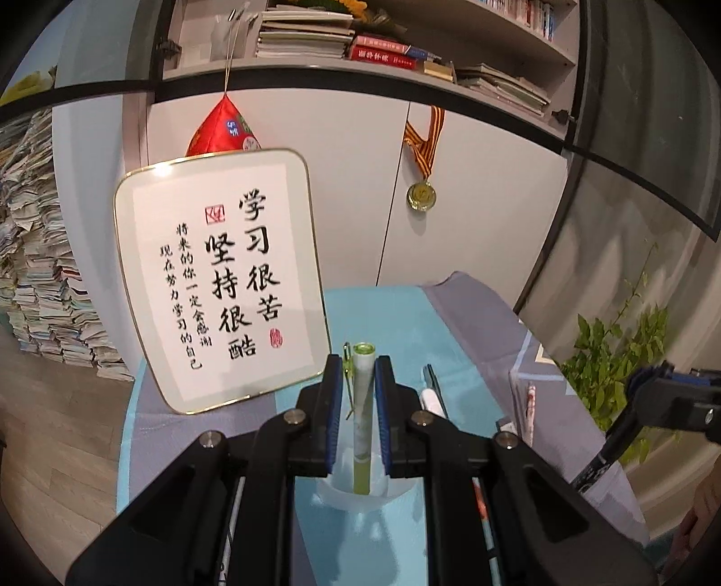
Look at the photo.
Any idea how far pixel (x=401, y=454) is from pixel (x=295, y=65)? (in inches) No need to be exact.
Looks like 22 inches.
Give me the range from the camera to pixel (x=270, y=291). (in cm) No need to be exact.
About 25 centimetres from the camera.
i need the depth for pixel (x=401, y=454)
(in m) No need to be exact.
About 0.07 metres from the camera.
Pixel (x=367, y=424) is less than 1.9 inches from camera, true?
No
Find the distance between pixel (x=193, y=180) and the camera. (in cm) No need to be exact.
I'd estimate 20 centimetres.
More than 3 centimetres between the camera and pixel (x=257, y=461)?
Yes
